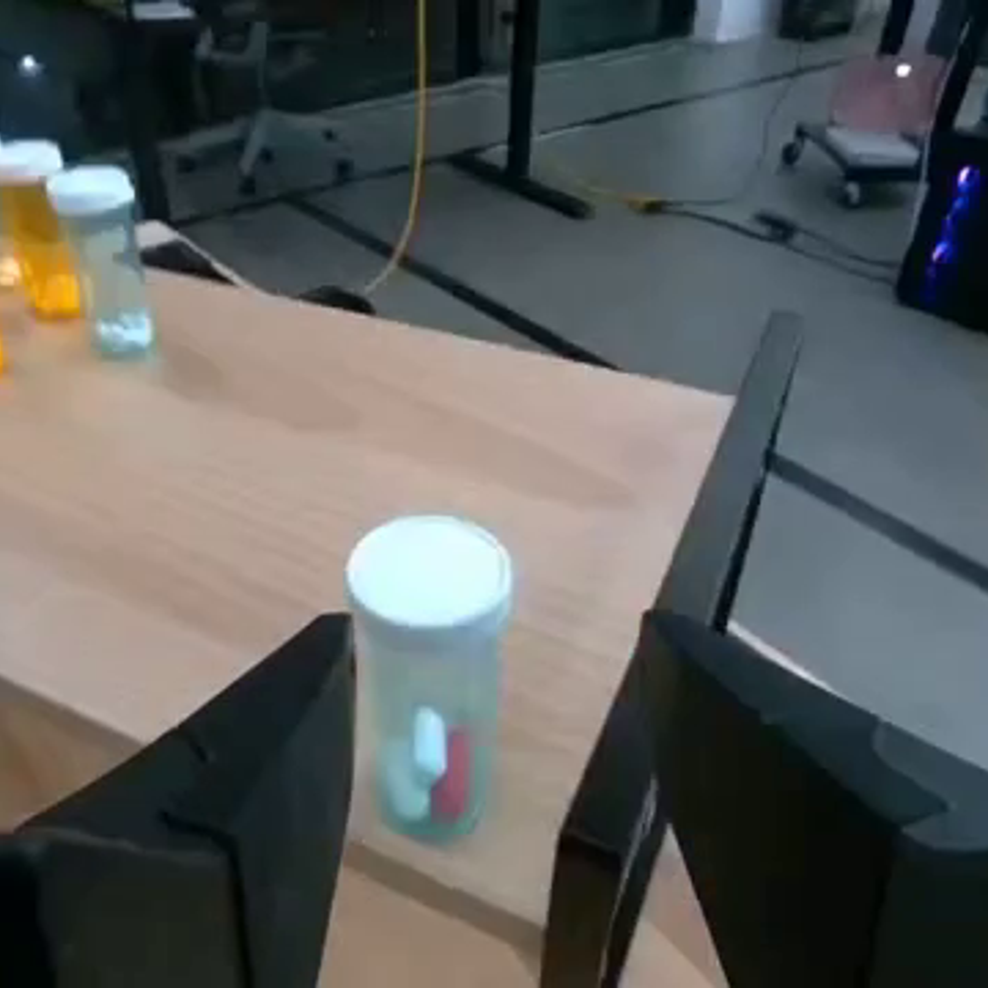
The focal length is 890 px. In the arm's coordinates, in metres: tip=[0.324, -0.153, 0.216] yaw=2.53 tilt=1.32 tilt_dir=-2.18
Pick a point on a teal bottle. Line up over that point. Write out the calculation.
Teal bottle: pixel (429, 673)
Going straight down, the gripper lands at: (497, 961)
Gap right in the picture ≈ -0.011 m
Gap up in the picture ≈ 0.021 m
Picture right, in the arm's axes = (cos(yaw), sin(yaw)) = (cos(2.53), sin(2.53)) = (-0.819, 0.574)
Picture up, in the arm's axes = (-sin(yaw), cos(yaw)) = (-0.574, -0.819)
Move = gap right × picture right + gap up × picture up = -0.011 × (-0.819, 0.574) + 0.021 × (-0.574, -0.819) = (-0.003, -0.024) m
Target = tip + move = (0.324, -0.153) + (-0.003, -0.024) = (0.321, -0.177) m
Length of the move = √((-0.003)² + (-0.024)²) = 0.024 m
Already lined up (within 0.02 m)? 0.024 ≥ 0.02, so no
